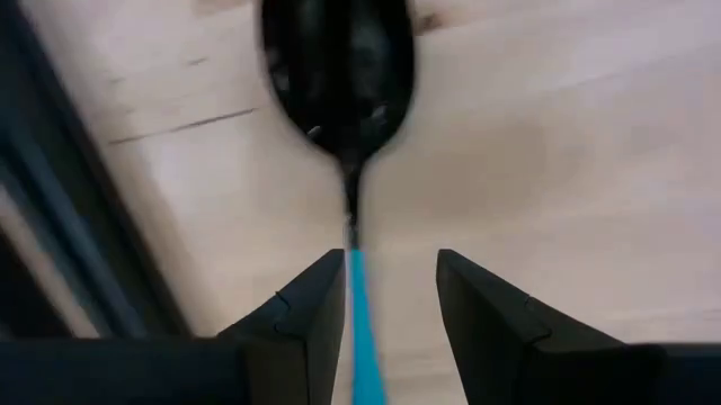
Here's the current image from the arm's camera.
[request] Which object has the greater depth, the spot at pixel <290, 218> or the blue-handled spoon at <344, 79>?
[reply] the spot at pixel <290, 218>
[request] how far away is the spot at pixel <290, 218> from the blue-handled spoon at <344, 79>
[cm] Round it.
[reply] ~5 centimetres
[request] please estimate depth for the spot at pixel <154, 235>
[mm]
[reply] ~139 millimetres
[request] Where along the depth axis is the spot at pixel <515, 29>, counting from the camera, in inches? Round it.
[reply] ~4 inches
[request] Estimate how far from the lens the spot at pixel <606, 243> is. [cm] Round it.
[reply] ~13 centimetres
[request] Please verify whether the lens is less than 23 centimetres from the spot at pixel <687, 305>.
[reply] yes
